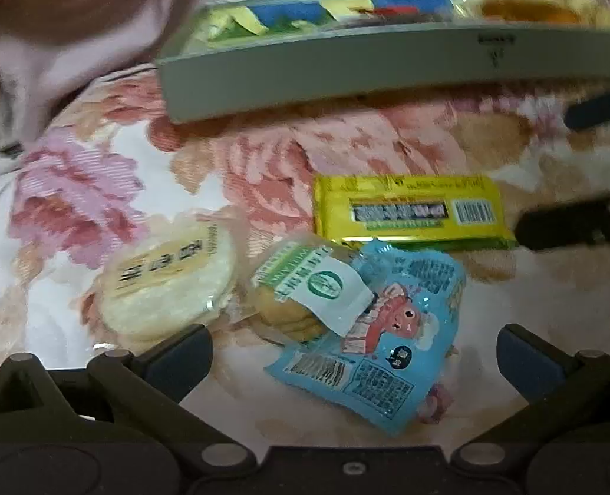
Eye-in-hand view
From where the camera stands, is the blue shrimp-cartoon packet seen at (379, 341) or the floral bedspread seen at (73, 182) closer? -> Going with the blue shrimp-cartoon packet.
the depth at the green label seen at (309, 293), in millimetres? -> That's 177 mm.
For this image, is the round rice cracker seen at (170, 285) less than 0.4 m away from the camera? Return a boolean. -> true
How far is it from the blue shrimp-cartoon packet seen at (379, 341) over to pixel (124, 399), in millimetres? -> It comes to 115 mm.
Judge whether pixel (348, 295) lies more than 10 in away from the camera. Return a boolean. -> false
